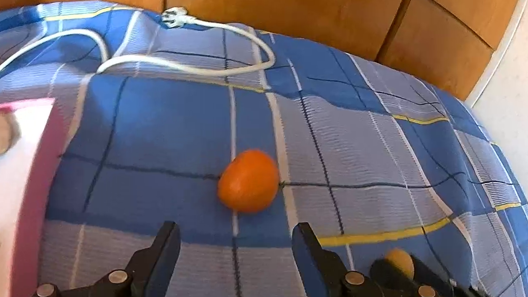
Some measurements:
Suppose a straight sweep across the picture passes the orange at (x=250, y=182) and then the blue checked bedcover at (x=384, y=161). Does it end on the left or right side?
right
If a strip of tape covers one side edge of the picture far enough to hide the orange at (x=250, y=182) but not the blue checked bedcover at (x=384, y=161), which edge is it on: left or right?
left
Pulled directly away from the camera, would the blue checked bedcover at (x=384, y=161) lead the way ahead of the orange at (x=250, y=182)?
yes
When rendering a z-buffer whose values increase with distance from the camera, which has the larger value, the orange at (x=250, y=182) or the blue checked bedcover at (x=384, y=161)?
the blue checked bedcover
